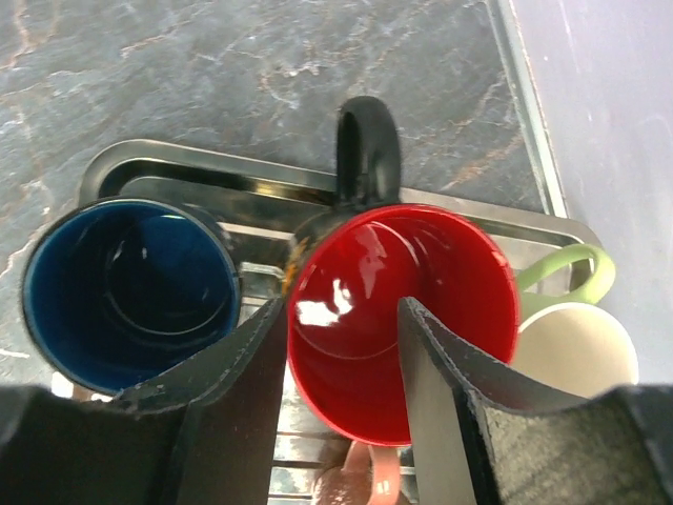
The range from the camera to the pale green mug at pixel (576, 352) is 24 centimeters.
The depth of the dark blue mug at pixel (129, 295) is 27 centimeters.
Between the point at (354, 124) and the point at (606, 31), the one that lies farther from the camera is the point at (606, 31).
